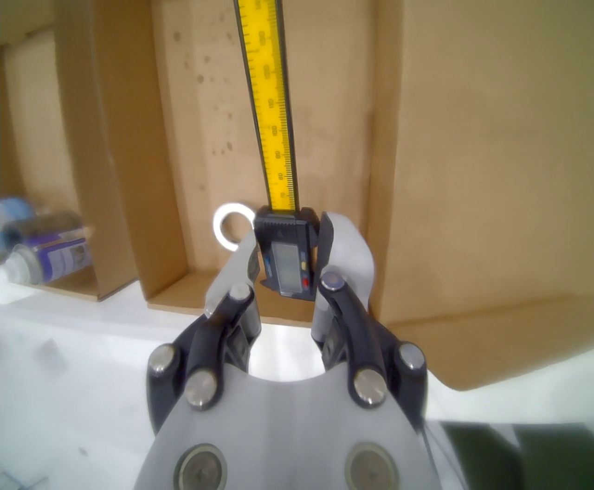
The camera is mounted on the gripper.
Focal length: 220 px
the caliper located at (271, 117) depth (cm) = 8.5
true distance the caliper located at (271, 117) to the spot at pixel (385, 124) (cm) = 10.2
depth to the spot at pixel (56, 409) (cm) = 36.3
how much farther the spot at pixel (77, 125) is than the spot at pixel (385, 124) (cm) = 3.7
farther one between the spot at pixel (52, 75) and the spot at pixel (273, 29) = spot at pixel (52, 75)
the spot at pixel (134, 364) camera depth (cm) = 34.3
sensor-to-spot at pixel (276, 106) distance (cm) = 8.3
